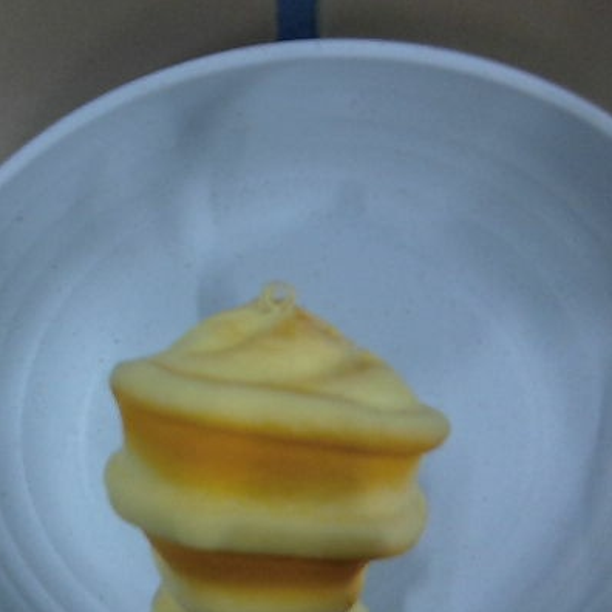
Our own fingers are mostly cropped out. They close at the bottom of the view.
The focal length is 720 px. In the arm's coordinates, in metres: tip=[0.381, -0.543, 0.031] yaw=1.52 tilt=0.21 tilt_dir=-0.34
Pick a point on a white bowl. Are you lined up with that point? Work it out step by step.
White bowl: at (479, 224)
Going straight down, the gripper lands at: (251, 515)
Gap right in the image: about 0.051 m
Gap up in the image: about 0.079 m
Image right, in the arm's axes = (cos(yaw), sin(yaw)) = (cos(1.52), sin(1.52)) = (0.051, 0.999)
Image up, in the arm's axes = (-sin(yaw), cos(yaw)) = (-0.999, 0.051)
Move = gap right * image right + gap up * image up = 0.051 * (0.051, 0.999) + 0.079 * (-0.999, 0.051) = (-0.076, 0.055) m
New position = tip + move = (0.381, -0.543) + (-0.076, 0.055) = (0.305, -0.488) m
Distance to move = sqrt((-0.076)^2 + 0.055^2) = 0.094 m
Lined up (within 0.02 m)? 0.094 >= 0.02, so no
